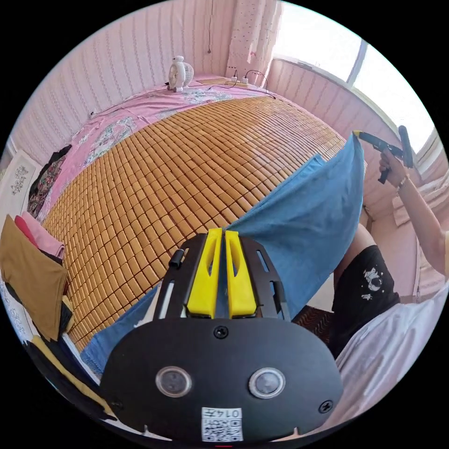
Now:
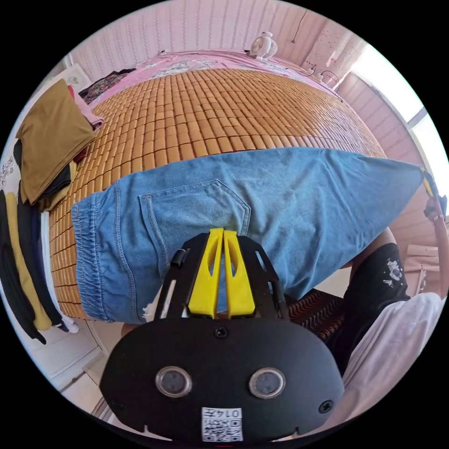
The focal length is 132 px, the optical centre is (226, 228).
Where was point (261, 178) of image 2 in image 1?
hidden
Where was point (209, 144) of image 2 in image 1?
[156, 266]
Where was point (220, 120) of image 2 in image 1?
[155, 227]
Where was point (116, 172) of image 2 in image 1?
[104, 307]
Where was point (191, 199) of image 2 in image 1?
hidden
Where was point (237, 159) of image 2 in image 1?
hidden
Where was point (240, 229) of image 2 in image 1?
hidden
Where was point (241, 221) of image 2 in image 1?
hidden
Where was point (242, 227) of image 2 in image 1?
hidden
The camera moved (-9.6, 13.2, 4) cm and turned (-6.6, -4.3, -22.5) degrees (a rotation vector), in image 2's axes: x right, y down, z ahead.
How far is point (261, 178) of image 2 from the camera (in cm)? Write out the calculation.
In image 1: hidden, so can't triangulate
Depth: about 18.9 cm
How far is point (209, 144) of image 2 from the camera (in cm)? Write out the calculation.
In image 1: (156, 266)
Lens distortion: too large to triangulate
Depth: about 19.1 cm
